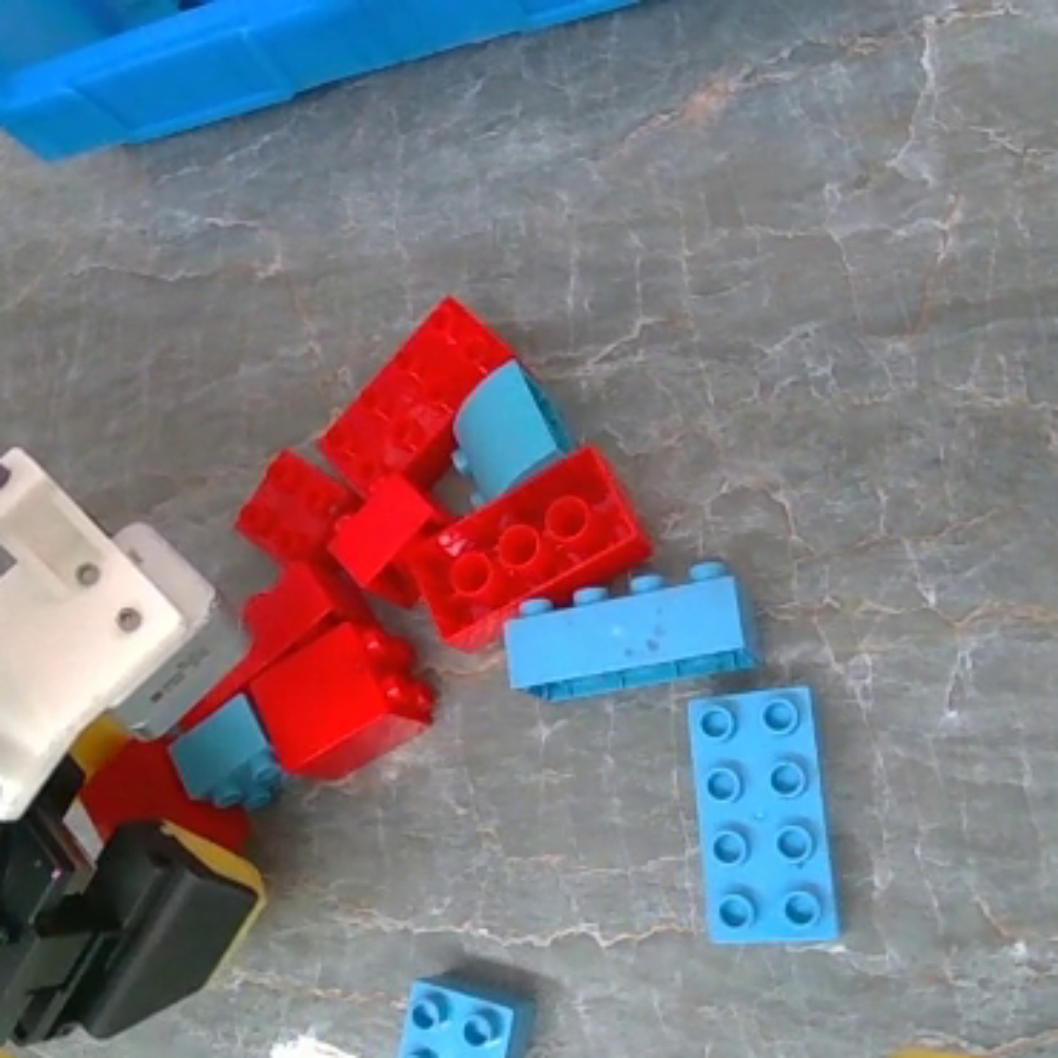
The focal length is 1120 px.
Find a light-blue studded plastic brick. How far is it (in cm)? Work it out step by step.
Position in the image: (769, 890)
Edge pixels: (750, 694), (776, 943)
Span in the image = sqrt((776 - 750)^2 + (943 - 694)^2) = 250 px
True span ≈ 6.4 cm
Depth = focal length * true span / span in the image = 1120 * 6.4 / 250 = 28.7 cm
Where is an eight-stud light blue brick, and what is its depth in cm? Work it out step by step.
Position in the image: (663, 632)
Edge pixels: (508, 652), (746, 612)
Span in the image = sqrt((746 - 508)^2 + (652 - 612)^2) = 241 px
True span ≈ 6.4 cm
Depth = focal length * true span / span in the image = 1120 * 6.4 / 241 = 29.7 cm
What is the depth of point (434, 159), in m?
0.378
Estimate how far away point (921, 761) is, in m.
0.288
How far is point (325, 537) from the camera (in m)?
0.353
